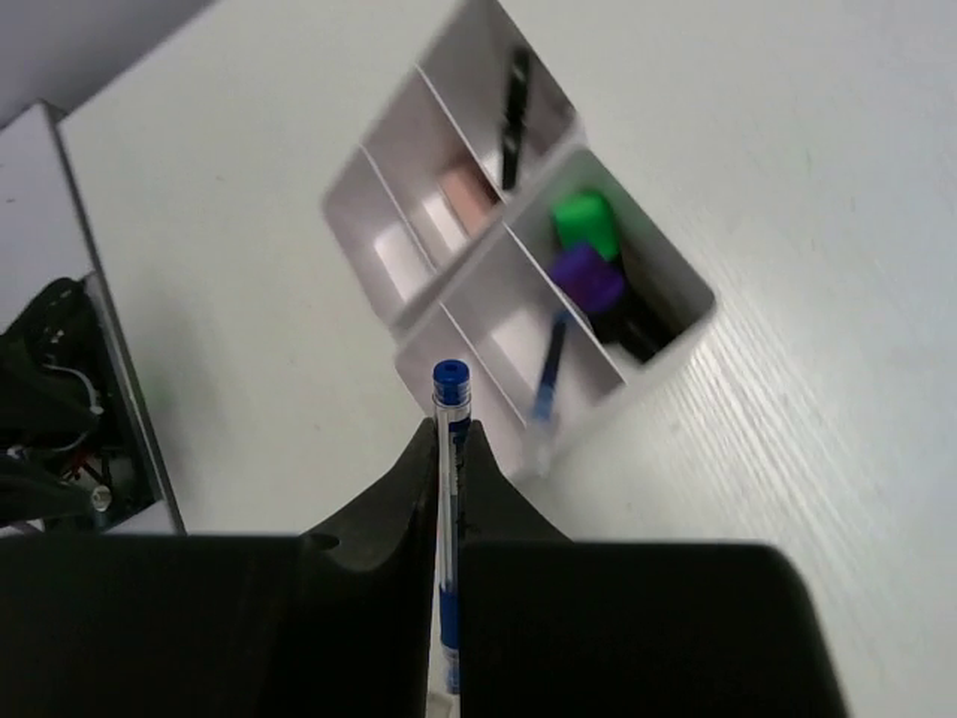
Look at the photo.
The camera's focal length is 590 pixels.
Width-wise, the green-capped marker near 583,225 comes in at 0.029 m.
Of the two, the white desk near 778,449 and the purple-capped marker near 586,278, the farther is the white desk.
Straight-line distance, the purple-capped marker near 586,278 to the green-capped marker near 583,225: 0.026 m.
Relative to the camera, the green-capped marker near 583,225 sits at a depth of 0.283 m.
